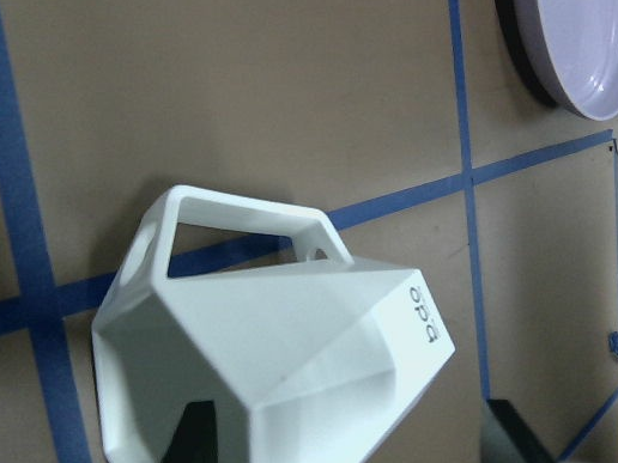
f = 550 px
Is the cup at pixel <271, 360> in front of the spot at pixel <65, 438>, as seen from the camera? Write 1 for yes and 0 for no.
1
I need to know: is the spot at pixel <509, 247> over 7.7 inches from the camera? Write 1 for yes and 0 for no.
1
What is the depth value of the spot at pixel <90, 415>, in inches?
7.0 inches
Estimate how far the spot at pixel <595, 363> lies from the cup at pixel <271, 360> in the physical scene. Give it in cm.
42.9 centimeters
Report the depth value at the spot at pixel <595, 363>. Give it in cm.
47.6 centimeters
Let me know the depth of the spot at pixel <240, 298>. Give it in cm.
15.2 centimeters
